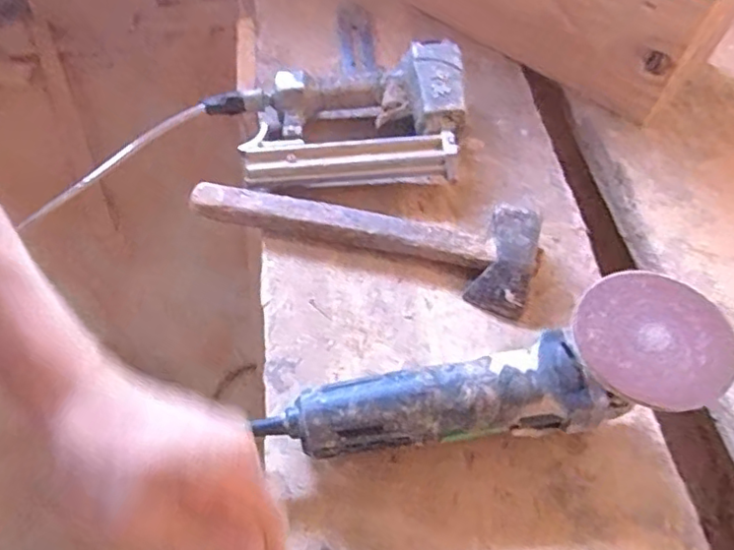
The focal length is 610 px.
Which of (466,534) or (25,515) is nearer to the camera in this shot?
(466,534)

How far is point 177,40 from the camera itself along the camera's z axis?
1928 mm

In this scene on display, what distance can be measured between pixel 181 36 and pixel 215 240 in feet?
2.758

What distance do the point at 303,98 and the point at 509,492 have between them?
42.5 cm

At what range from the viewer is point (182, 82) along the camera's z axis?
6.427 feet

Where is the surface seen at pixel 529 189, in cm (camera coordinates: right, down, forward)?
(16.1, -8.7, 64.4)

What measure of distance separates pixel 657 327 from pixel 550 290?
0.480ft

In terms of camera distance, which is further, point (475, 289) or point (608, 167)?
point (608, 167)

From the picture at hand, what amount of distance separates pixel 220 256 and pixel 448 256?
3.386ft

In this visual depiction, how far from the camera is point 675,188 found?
2.126ft

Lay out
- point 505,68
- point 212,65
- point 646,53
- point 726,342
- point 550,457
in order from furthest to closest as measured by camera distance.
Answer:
point 212,65, point 505,68, point 646,53, point 550,457, point 726,342

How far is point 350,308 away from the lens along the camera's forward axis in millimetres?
545

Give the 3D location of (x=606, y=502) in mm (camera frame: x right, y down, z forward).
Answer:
(170, 165, 467)

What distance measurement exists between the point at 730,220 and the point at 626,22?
0.220 m

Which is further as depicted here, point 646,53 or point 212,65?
point 212,65

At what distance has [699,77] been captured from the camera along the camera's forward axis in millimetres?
756

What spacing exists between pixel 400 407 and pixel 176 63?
1839mm

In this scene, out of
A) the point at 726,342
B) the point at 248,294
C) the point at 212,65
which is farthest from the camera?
the point at 212,65

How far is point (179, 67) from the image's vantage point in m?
1.958

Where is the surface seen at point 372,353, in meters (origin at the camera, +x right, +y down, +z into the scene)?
(0.003, 0.067, 0.522)

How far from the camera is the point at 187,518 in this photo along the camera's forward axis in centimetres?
26.7

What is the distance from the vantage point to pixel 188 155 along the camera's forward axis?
152.7cm

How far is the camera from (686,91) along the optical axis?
0.734 m
